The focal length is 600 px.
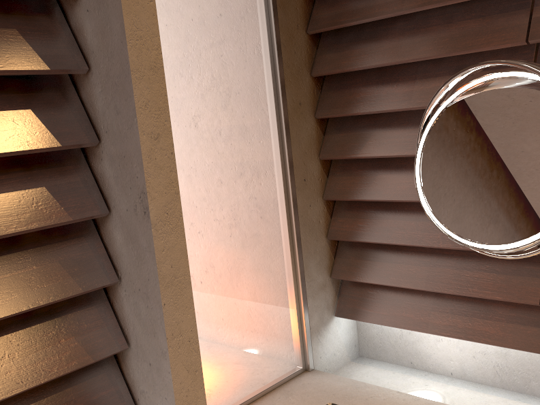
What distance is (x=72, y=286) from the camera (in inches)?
62.3

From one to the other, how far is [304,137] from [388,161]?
1.29 feet

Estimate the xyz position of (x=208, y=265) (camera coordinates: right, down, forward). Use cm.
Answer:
(-24, 25, 236)

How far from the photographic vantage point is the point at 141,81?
150cm

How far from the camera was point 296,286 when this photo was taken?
2.73 metres

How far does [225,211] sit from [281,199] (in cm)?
33

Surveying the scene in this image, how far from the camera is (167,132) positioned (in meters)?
1.56

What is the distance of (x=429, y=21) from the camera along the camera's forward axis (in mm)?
2362

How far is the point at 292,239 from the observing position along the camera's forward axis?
8.86 ft

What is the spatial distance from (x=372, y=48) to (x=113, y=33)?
133 cm

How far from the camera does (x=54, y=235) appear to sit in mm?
1622

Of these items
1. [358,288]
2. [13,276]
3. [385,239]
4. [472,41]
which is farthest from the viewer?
[358,288]

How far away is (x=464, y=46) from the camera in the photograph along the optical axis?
7.24ft

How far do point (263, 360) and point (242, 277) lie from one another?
0.39 meters

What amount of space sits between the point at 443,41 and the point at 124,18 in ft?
4.32

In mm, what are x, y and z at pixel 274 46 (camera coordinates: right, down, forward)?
(21, -667, 2573)

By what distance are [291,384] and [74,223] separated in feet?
4.54

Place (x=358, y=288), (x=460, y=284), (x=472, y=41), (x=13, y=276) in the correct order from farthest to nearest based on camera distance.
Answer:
(x=358, y=288) → (x=460, y=284) → (x=472, y=41) → (x=13, y=276)

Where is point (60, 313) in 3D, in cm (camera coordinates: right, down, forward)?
(-55, 29, 163)

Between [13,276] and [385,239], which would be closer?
[13,276]

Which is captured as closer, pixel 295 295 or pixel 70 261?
pixel 70 261

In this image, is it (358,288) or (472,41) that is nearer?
(472,41)

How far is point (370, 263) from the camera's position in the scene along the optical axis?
2.72 meters
